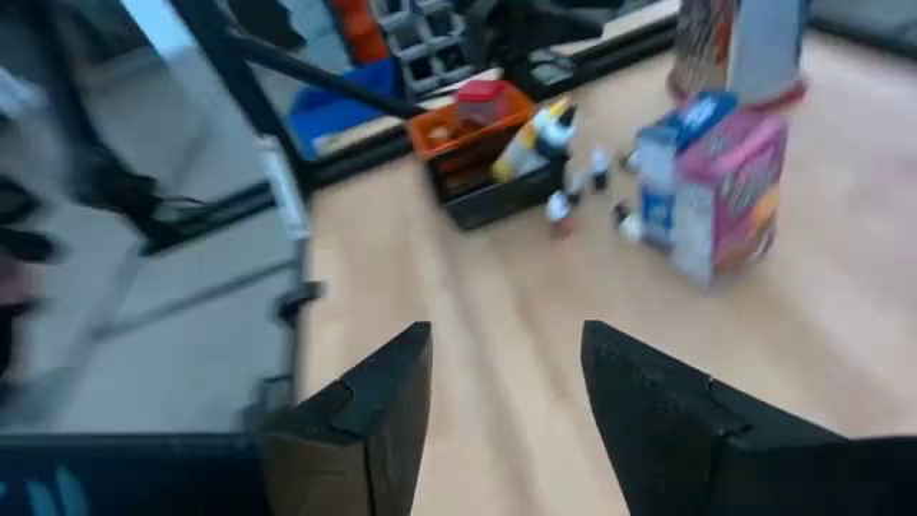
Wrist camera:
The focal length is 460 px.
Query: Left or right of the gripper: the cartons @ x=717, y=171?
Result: Looks like right.
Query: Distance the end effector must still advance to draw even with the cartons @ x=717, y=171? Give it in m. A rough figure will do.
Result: The cartons @ x=717, y=171 is 0.22 metres ahead.
